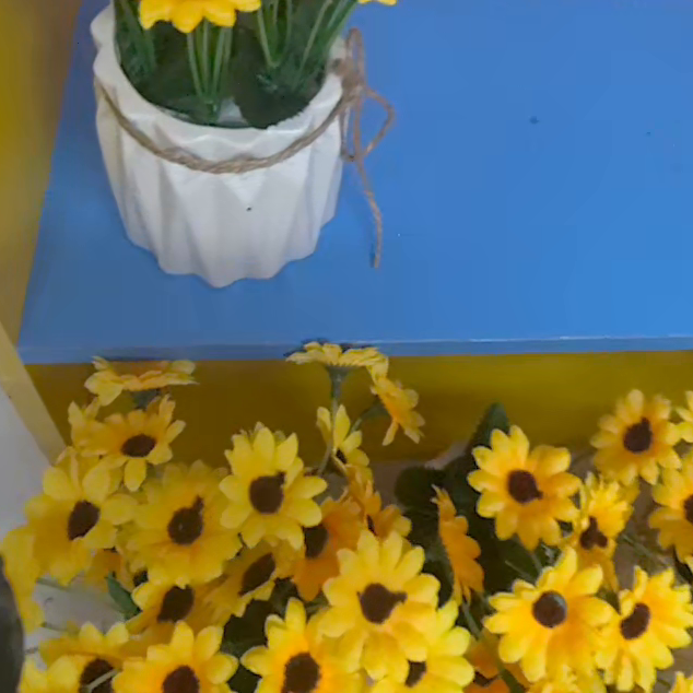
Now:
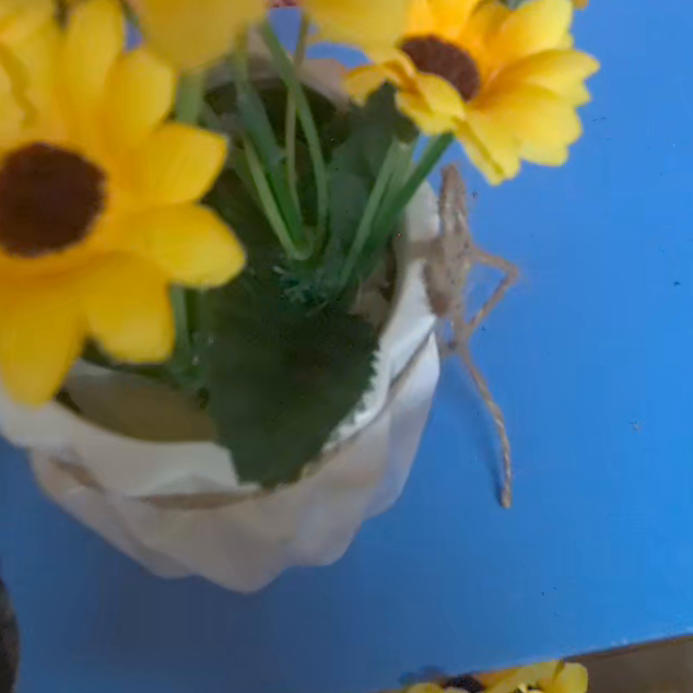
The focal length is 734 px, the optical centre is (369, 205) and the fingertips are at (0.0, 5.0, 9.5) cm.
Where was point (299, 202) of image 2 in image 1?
[276, 38]
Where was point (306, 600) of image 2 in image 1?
[252, 297]
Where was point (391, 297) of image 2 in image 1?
[318, 84]
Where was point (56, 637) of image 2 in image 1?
[97, 295]
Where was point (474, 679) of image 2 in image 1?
[343, 346]
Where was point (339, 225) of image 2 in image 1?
[295, 48]
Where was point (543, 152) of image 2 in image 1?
out of view
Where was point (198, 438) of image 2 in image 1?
[216, 127]
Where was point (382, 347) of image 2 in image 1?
[311, 103]
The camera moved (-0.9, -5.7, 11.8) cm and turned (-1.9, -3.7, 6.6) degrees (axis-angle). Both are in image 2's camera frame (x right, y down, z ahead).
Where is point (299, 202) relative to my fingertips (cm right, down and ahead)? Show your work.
Match in image 1: (276, 38)
Lens distortion: small, but non-square pixels can throw off triangulation
Depth by eye ≈ 11.7 cm
Right of the camera = (x − centre x) × depth / focal length = (299 − 369) × 11.7 / 734 = -1.1 cm
Down from the camera = (y − centre y) × depth / focal length = (202 − 205) × 11.7 / 734 = 0.0 cm
Offset = (right, down, depth) − fingertips = (-1.1, 0.0, 11.7) − (0.0, 5.0, 9.5) = (-1.1, -5.0, 2.2) cm
Would the fingertips close on that exact spot? no
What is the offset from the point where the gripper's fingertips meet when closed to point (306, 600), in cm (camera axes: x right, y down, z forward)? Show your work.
Match in image 1: (252, 297)
Lens distortion: small
Without the rotation = (252, 297) rotated by (1.9, 3.7, -6.6) degrees = (310, 282)
Disparity in y = 282 − 600 = -318 px
Pixels from centre = 282 − 205 = 77 px
Depth = (focal length × move down − pixels from centre × move ahead) / disparity = (734 × (-5.7) − 77 × 11.8) / (-318) = (-4183.8 − 908.6) / (-318) = -5092.4 / (-318) = 16.0 cm
Right of the camera ≈ -1.4 cm
Down from the camera ≈ 8.1 cm
Offset = (right, down, depth) − fingertips = (-1.4, 8.1, 16.0) − (0.0, 5.0, 9.5) = (-1.4, 3.1, 6.5) cm
Would the fingertips close on that exact spot? no
